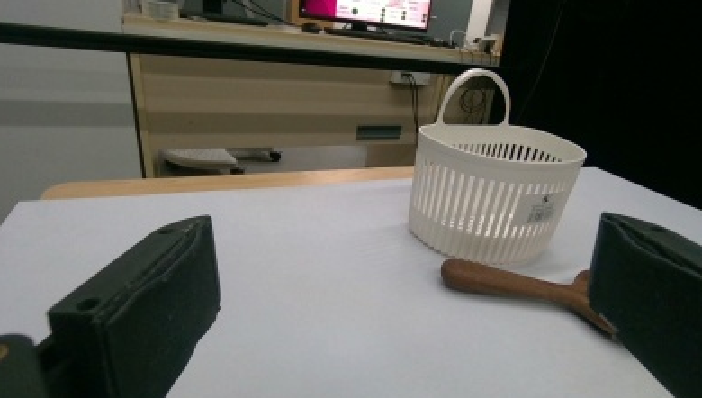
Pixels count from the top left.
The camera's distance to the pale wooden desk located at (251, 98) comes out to one hundred forty-two centimetres.
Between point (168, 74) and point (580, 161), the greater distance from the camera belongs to point (168, 74).
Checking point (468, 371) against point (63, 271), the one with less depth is point (468, 371).
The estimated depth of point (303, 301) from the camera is twenty-eight centimetres.
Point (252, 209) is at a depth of forty centimetres.
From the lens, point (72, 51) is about one hundred thirteen centimetres away.
